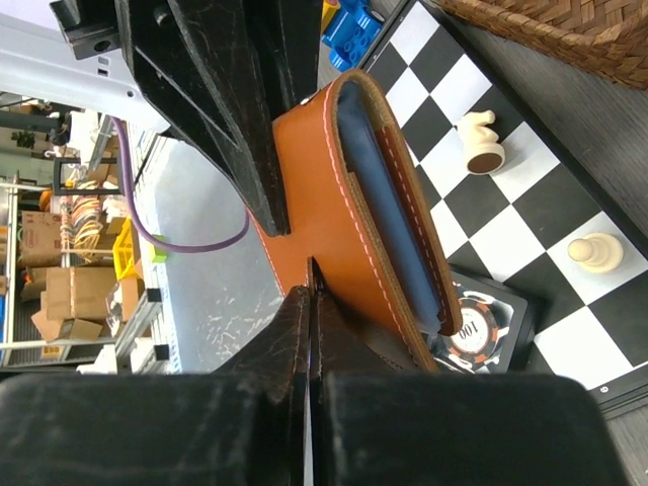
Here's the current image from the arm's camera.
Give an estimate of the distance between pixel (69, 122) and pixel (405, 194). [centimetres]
159.1
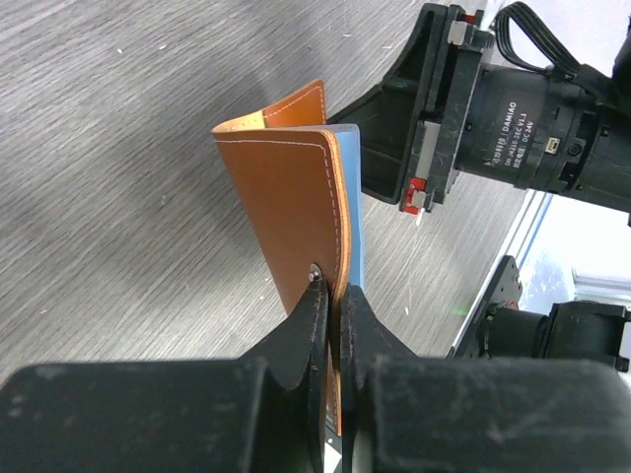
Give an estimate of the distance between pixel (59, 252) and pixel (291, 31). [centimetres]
18.7
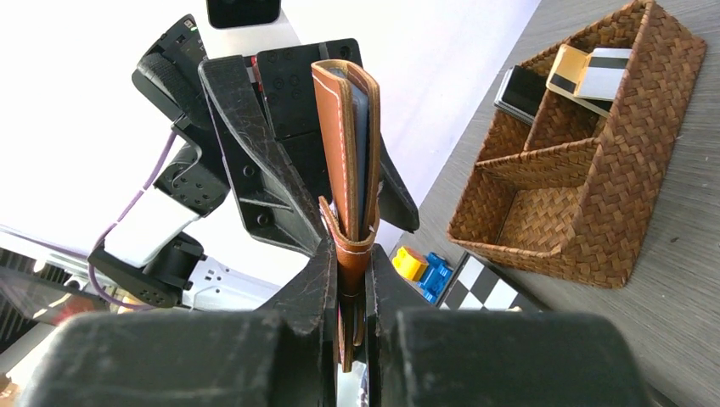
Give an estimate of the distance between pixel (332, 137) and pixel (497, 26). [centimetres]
79.6
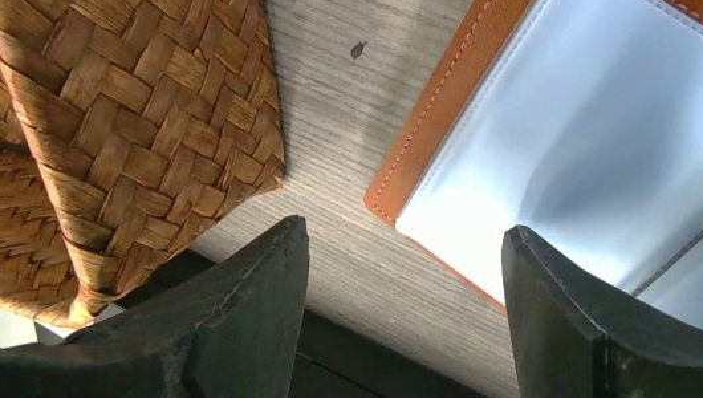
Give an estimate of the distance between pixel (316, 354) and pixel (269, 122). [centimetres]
8.4
